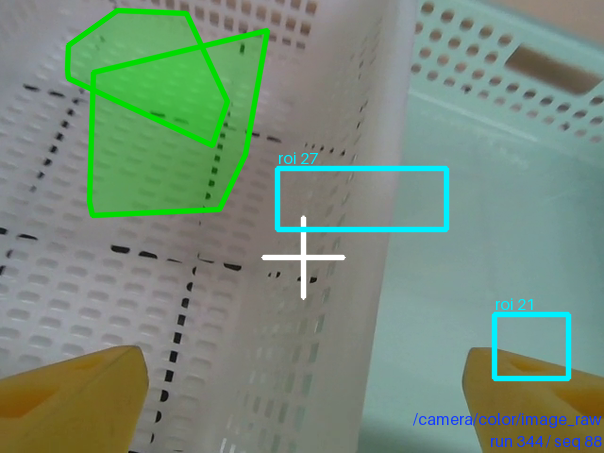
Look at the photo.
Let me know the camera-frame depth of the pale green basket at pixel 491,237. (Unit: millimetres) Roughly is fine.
271
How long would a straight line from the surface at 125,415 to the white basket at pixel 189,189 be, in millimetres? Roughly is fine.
168
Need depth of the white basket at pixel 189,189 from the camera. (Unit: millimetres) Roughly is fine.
236
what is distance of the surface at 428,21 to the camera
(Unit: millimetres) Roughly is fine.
240
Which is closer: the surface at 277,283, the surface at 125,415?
surface at 125,415
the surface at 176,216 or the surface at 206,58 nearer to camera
surface at 176,216
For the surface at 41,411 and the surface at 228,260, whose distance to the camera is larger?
surface at 228,260
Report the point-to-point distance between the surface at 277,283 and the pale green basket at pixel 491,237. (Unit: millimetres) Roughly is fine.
162
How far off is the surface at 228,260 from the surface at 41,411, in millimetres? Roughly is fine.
162
